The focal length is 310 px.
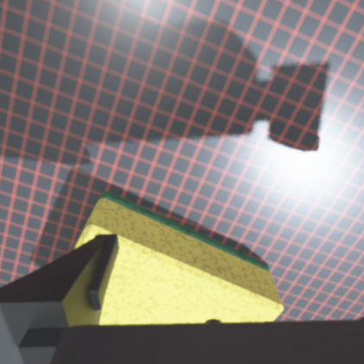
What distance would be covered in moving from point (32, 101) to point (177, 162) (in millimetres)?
71

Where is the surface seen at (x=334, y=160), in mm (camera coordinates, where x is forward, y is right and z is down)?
(152, 74, -10)

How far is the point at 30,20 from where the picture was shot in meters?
0.123

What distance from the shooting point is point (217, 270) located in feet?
0.497

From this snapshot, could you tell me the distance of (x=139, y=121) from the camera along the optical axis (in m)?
0.143

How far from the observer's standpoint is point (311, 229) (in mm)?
172

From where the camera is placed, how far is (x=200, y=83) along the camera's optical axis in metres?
0.135

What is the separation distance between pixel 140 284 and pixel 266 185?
3.03 inches

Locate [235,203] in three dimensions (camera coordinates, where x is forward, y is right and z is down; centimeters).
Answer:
(16.4, 2.8, 1.1)

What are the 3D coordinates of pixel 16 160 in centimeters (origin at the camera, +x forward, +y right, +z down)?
(15.2, -8.0, -1.1)

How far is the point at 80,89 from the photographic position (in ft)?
0.447

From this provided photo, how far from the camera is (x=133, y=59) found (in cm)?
13.1

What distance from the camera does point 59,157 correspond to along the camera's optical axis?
0.151 meters

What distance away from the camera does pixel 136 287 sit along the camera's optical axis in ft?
0.481
